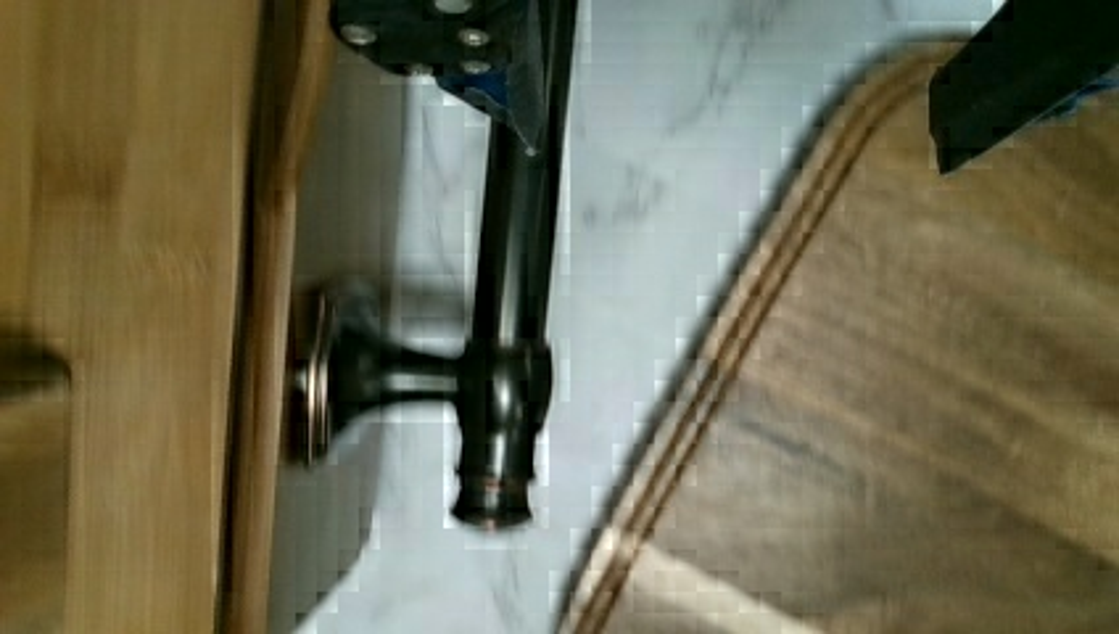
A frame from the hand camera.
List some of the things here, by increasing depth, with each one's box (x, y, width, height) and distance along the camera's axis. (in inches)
- black metal handle: [293, 0, 282, 528]; 8.4 in
- wooden cutting board: [562, 45, 557, 589]; 11.4 in

